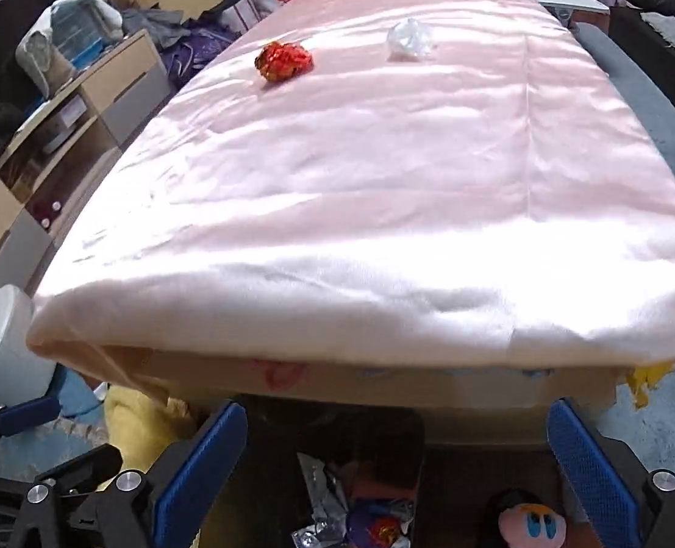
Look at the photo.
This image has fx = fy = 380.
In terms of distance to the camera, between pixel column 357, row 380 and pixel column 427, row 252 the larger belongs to pixel column 357, row 380.
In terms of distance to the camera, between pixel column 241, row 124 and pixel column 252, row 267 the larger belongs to pixel column 241, row 124.
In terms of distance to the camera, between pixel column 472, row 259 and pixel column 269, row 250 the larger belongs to pixel column 269, row 250.
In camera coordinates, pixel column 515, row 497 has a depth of 15.1 inches.
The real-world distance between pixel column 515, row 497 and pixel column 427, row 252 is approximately 16.1 inches.
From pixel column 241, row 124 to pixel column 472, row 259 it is 10.3 inches.
